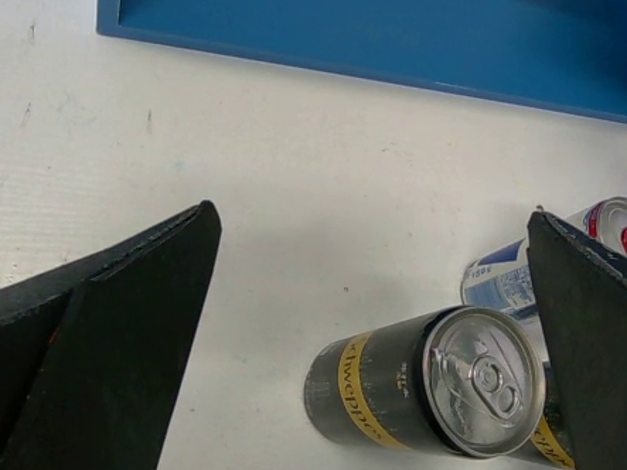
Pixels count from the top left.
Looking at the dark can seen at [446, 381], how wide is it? The dark can seen at [446, 381] is roughly 5.3 centimetres across.
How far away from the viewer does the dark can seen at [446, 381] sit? From the viewpoint of this photo, the dark can seen at [446, 381] is 20.3 centimetres away.
